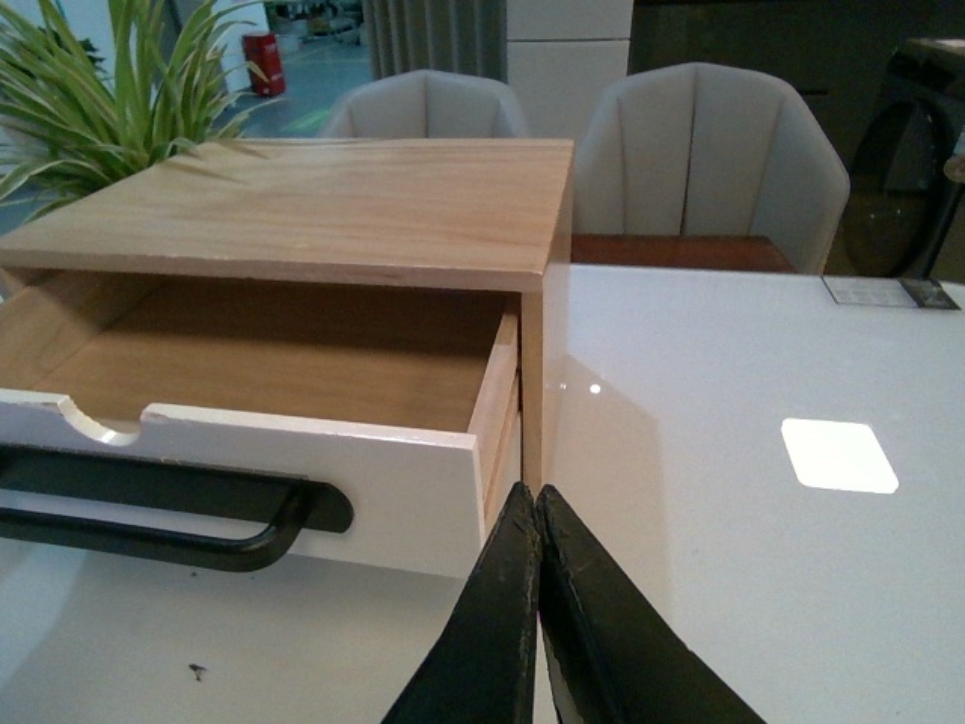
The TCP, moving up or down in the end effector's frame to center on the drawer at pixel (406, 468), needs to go 0.076 m down.
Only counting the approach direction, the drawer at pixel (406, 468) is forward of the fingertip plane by 0.101 m.
